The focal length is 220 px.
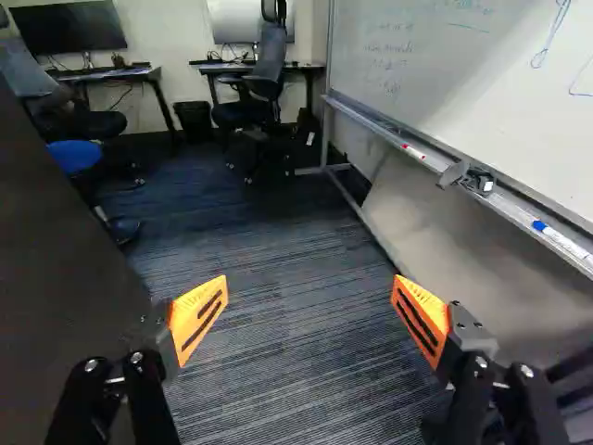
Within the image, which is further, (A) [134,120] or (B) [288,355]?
(A) [134,120]

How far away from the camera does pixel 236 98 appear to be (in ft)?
8.591

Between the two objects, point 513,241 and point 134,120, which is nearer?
point 513,241

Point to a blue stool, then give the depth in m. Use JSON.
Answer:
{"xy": [74, 155], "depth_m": 1.012}

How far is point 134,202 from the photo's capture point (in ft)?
5.580

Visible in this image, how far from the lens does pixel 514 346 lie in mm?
730

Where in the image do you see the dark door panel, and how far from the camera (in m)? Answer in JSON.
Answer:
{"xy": [56, 270], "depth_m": 0.565}

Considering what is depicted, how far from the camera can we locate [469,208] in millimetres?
835

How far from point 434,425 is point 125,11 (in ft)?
11.865

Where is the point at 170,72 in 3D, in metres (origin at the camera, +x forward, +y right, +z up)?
(2.332, -1.435, 1.690)

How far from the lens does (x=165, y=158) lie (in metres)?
2.328

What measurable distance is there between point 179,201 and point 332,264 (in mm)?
1294

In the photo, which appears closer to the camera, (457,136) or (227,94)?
(457,136)

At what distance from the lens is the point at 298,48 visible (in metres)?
2.532

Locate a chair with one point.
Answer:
(256, 94)

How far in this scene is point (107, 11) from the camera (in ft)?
5.872

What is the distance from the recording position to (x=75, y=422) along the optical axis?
76 millimetres

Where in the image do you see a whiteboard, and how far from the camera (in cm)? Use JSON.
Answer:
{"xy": [463, 66], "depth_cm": 63.5}

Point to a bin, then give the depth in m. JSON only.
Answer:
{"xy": [195, 121], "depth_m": 2.506}

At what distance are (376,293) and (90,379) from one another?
1174 millimetres

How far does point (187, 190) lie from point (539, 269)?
2.123 metres

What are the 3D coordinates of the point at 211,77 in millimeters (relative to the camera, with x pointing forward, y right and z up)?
(2377, -1004, 1664)
